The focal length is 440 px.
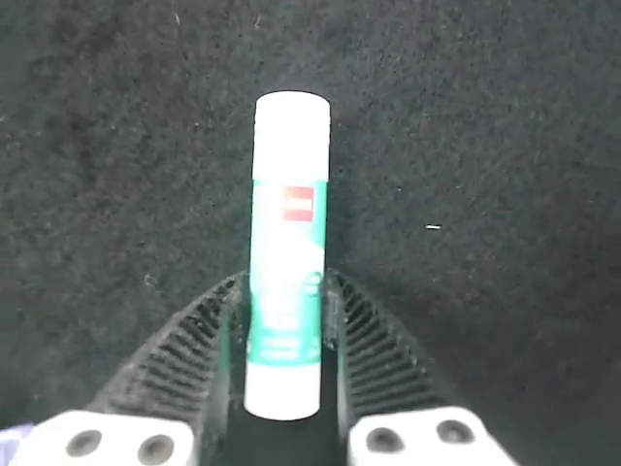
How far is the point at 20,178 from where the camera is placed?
5.94 inches

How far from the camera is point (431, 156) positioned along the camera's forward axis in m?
0.153

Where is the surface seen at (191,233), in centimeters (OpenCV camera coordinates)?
(-3.9, 0.2, 15.1)

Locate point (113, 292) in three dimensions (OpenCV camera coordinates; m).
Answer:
(-0.065, 0.022, 0.150)

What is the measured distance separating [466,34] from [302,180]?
0.081 meters

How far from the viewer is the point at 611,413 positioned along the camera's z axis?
0.150 meters

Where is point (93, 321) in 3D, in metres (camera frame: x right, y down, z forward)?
(-0.072, 0.032, 0.150)

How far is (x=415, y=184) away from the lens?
0.499 feet

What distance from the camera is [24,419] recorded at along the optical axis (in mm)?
148

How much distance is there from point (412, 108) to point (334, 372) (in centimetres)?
9.3

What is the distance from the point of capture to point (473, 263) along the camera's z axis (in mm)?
151

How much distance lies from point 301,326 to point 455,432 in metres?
0.052

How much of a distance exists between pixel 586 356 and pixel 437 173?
0.081 m

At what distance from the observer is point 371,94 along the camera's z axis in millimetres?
153

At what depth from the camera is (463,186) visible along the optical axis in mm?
152

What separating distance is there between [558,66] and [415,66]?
50 millimetres

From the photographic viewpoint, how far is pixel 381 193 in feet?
0.498

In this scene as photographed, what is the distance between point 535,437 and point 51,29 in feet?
0.712
